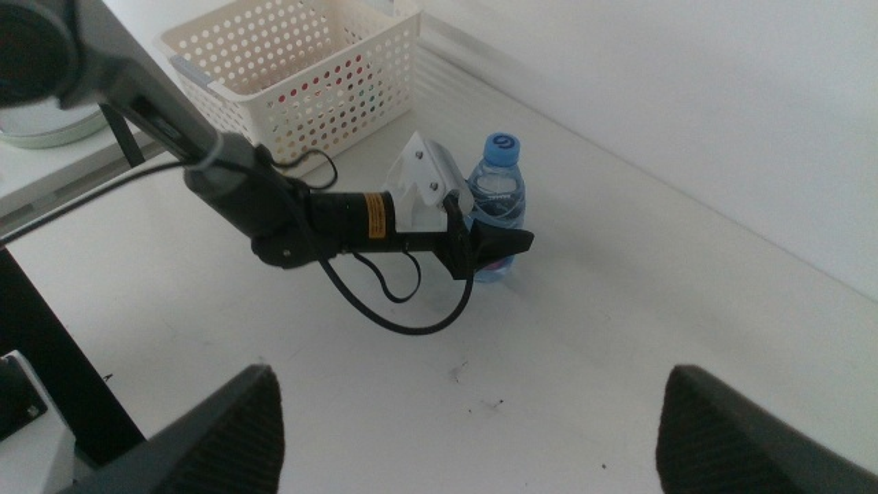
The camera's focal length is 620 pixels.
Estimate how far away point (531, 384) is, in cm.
59.2
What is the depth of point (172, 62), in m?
0.66
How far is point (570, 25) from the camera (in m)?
0.75
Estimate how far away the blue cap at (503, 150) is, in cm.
53.1
